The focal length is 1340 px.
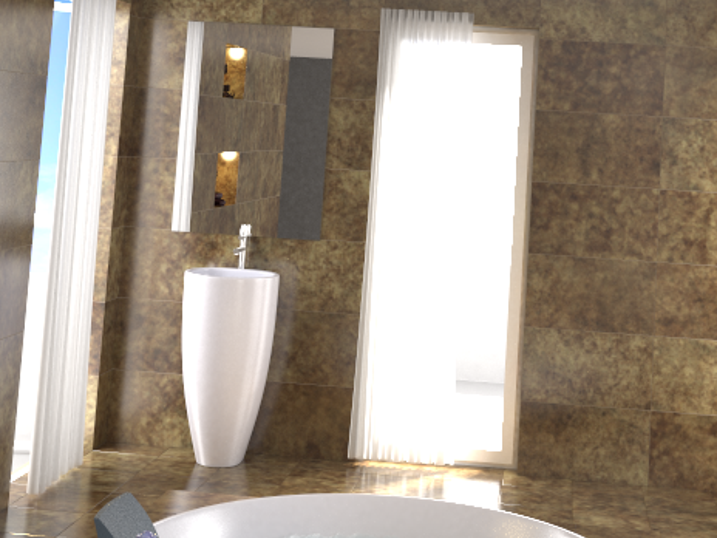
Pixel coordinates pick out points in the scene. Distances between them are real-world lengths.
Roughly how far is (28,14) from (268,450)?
8.59ft

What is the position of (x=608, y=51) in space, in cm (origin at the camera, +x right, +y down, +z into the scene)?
(125, -107, 659)

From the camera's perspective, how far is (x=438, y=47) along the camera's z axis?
21.9 ft

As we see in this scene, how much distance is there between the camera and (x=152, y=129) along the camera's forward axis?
6980 mm

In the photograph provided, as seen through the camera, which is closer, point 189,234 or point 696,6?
point 696,6

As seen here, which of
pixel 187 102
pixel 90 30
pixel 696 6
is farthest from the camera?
pixel 187 102

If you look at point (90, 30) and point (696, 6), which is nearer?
point (90, 30)

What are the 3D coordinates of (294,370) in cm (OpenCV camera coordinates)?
(-31, 48, 698)

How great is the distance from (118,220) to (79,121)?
94 cm

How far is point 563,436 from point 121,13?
9.98ft

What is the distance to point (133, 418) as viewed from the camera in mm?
7127

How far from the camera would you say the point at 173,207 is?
6991mm

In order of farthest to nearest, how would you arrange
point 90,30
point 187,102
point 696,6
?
point 187,102
point 696,6
point 90,30

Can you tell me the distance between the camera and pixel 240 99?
6888mm

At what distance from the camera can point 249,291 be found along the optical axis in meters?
6.57

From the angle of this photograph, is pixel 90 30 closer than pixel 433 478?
Yes

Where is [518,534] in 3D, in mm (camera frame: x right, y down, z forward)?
(612, 976, 5346)

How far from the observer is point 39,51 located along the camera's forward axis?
5666 mm

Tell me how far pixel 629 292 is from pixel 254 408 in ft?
6.26

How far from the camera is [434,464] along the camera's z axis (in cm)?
686

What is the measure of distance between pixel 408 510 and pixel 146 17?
2928 mm

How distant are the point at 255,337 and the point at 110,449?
0.99 metres

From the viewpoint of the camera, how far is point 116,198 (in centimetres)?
688
